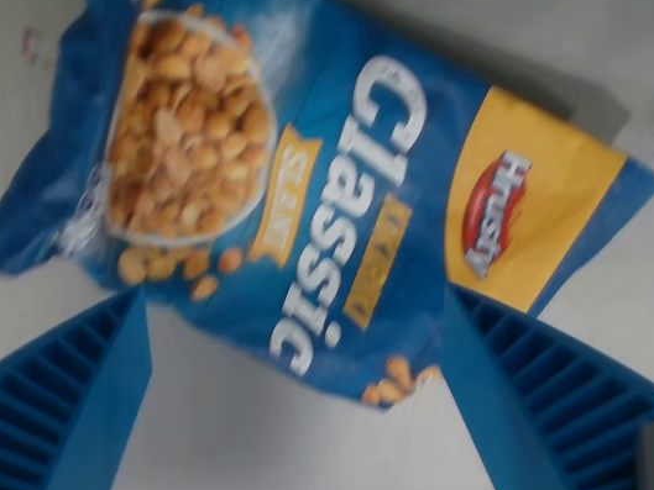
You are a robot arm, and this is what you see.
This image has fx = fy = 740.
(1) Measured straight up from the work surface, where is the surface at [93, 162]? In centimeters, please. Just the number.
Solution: 4.3
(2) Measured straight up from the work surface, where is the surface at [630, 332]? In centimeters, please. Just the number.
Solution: 0.0
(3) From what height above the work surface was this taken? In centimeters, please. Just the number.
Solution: 30.0
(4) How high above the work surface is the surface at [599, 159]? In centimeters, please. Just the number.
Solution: 3.2
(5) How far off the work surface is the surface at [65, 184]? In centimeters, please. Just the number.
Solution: 4.3
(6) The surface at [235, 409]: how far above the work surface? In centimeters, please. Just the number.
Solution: 0.0
